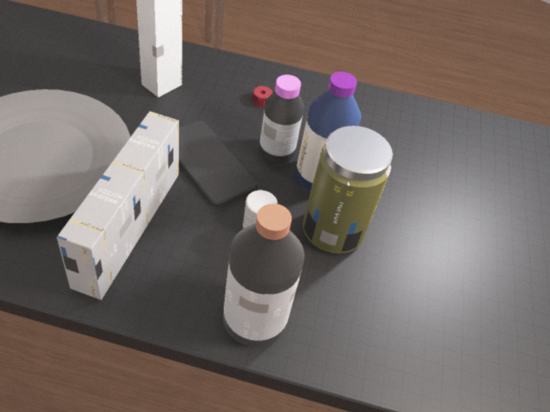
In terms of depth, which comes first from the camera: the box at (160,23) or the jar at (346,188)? jar
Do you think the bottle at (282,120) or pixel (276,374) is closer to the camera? pixel (276,374)
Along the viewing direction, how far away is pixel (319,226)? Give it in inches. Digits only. 26.9
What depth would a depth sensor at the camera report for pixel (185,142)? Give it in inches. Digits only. 31.2
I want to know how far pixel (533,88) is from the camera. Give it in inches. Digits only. 97.6
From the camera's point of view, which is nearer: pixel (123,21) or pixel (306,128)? pixel (306,128)
